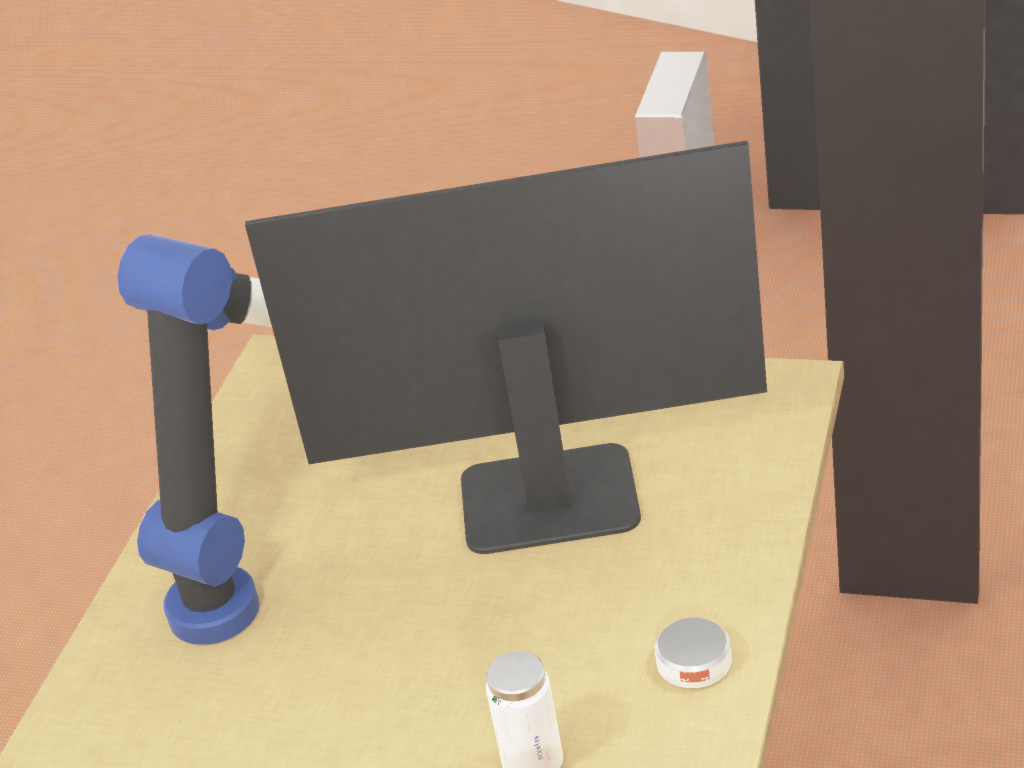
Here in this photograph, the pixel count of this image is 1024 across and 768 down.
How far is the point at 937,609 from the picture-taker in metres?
3.471

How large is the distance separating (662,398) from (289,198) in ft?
9.148

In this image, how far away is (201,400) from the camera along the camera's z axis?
85.50 inches

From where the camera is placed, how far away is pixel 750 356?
2.301 m

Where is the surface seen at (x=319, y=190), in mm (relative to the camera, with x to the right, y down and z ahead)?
(-503, -506, 4975)

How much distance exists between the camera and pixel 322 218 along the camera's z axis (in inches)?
84.29

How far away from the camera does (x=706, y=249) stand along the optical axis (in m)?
2.204

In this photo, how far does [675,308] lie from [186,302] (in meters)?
0.574

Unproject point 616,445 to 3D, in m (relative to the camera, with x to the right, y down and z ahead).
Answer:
(0.136, 0.080, 2.471)

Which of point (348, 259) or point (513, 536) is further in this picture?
point (513, 536)

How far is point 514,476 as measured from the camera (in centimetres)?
245.0

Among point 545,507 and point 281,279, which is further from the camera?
point 545,507

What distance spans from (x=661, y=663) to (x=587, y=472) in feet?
1.226

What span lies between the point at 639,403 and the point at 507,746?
1.653 ft

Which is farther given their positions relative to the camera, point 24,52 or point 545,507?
point 24,52

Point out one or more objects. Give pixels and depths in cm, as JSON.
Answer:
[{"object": "monitor", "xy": [520, 325], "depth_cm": 224.5}]

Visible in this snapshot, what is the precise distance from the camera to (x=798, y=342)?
416.6 centimetres

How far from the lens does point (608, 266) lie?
2.208 meters
